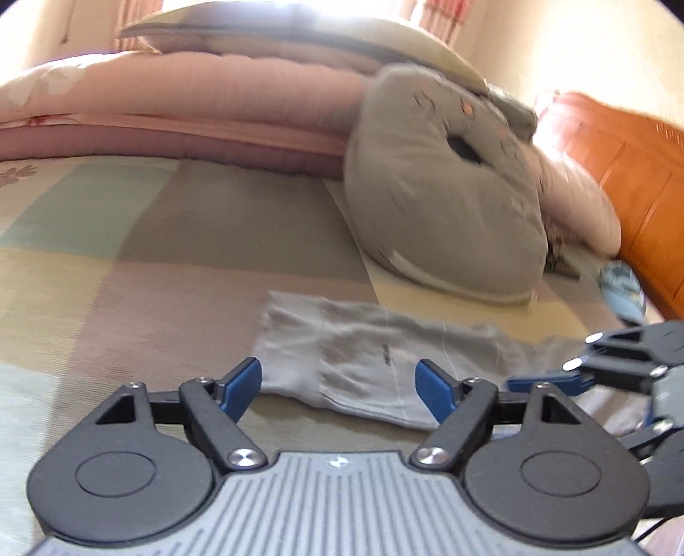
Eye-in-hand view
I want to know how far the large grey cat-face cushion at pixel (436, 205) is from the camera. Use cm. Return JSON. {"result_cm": 30.6}
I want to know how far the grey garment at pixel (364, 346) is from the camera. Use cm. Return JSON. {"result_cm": 23.5}
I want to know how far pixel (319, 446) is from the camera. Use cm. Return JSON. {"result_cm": 16.4}
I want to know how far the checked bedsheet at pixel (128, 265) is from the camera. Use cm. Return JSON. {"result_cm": 23.0}
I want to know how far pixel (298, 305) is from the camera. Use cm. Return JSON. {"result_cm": 25.2}
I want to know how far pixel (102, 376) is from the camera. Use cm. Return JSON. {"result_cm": 15.0}
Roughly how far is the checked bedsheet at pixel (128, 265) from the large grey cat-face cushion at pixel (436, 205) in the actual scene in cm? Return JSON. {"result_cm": 29.6}
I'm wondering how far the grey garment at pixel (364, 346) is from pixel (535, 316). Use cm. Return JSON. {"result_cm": 25.9}
